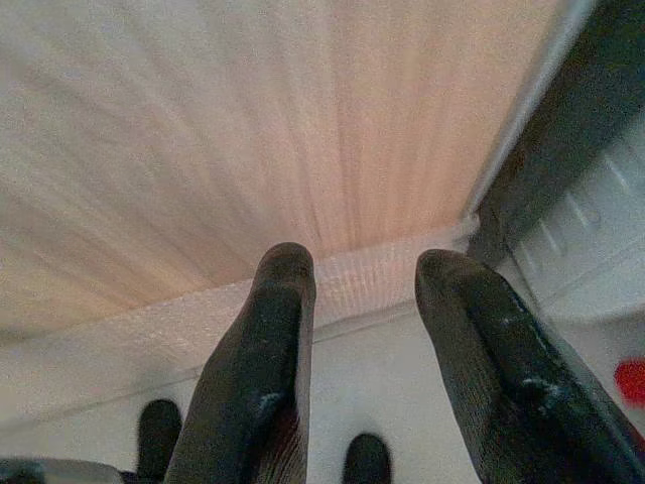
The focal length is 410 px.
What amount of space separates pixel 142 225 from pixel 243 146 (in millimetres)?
110

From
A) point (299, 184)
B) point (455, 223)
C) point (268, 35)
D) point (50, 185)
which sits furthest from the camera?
point (455, 223)

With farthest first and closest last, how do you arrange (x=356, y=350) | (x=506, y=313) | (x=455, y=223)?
(x=356, y=350) → (x=455, y=223) → (x=506, y=313)

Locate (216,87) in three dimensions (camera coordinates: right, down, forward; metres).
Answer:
(-0.051, -0.076, 0.202)

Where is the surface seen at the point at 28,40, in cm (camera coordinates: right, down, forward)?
(-11.5, -7.9, 16.1)

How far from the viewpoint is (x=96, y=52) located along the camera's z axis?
0.172 meters

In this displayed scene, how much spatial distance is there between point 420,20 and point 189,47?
110mm

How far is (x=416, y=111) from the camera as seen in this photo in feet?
0.829

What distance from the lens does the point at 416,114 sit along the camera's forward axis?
0.255m

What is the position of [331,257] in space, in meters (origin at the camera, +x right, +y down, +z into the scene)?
(0.014, 0.020, 0.432)

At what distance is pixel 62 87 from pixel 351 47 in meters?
0.135

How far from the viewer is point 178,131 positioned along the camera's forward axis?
22.2 cm

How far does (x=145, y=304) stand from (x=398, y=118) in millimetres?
321

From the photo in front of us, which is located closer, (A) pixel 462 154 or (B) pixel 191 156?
(B) pixel 191 156

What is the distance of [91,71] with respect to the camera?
0.178 m

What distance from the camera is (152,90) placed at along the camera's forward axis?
0.194 meters

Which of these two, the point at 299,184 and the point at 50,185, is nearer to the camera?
the point at 50,185

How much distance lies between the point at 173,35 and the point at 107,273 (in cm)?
24.8

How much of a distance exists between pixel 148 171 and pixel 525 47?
0.759ft

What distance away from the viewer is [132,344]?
496 mm

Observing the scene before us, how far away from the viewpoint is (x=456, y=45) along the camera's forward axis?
0.696 feet

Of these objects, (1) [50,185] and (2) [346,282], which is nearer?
(1) [50,185]

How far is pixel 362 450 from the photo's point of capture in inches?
23.92
